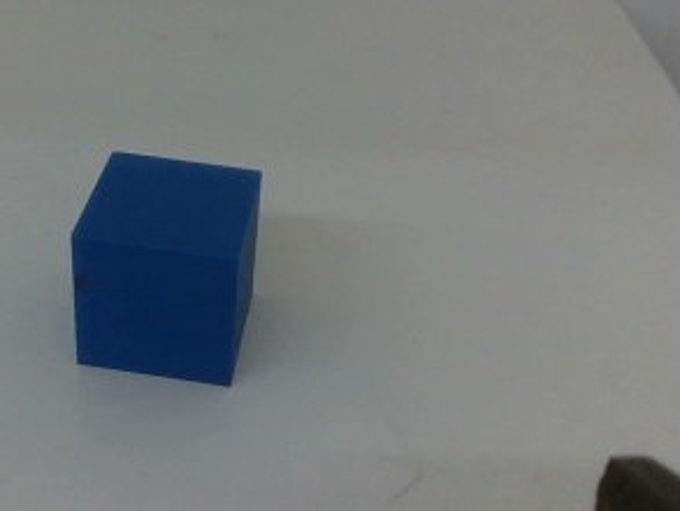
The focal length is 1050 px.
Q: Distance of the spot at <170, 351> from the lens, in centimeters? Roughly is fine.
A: Maybe 32 centimeters.
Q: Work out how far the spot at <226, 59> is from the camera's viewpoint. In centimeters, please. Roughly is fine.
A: I'd estimate 52 centimeters.
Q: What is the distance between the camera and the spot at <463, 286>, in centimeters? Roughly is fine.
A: The depth is 38 centimeters.
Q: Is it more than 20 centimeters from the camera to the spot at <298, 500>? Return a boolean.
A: True
